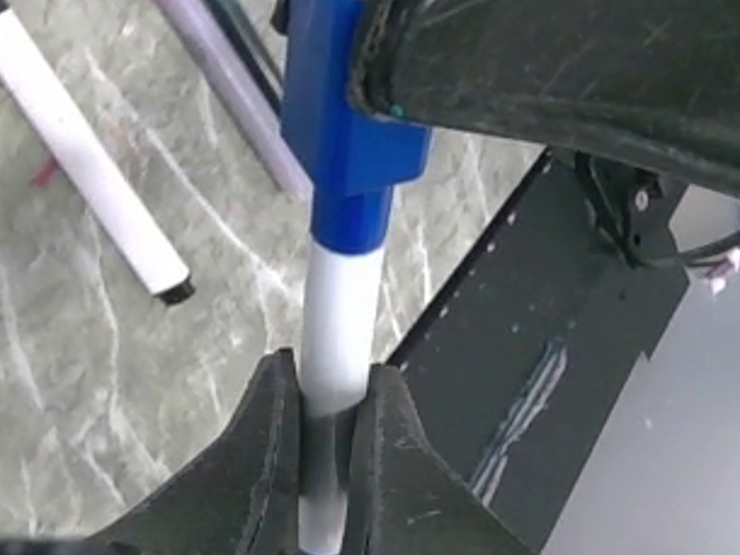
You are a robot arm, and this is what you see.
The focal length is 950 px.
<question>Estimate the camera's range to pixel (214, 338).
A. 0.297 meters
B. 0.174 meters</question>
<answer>A</answer>
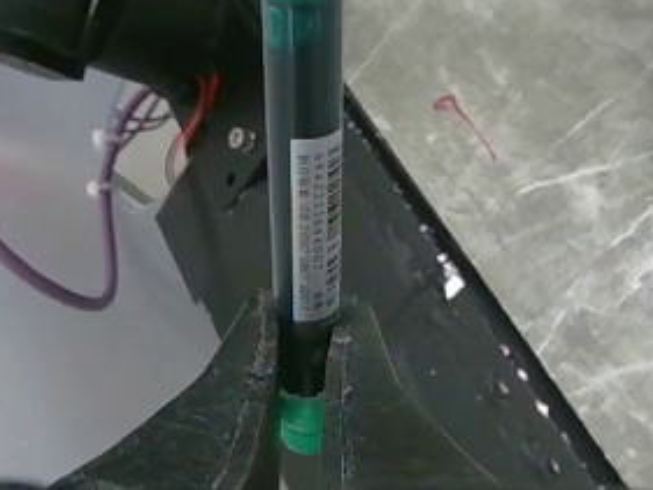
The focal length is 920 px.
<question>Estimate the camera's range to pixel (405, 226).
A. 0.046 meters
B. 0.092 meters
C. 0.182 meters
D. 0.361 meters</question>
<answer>D</answer>
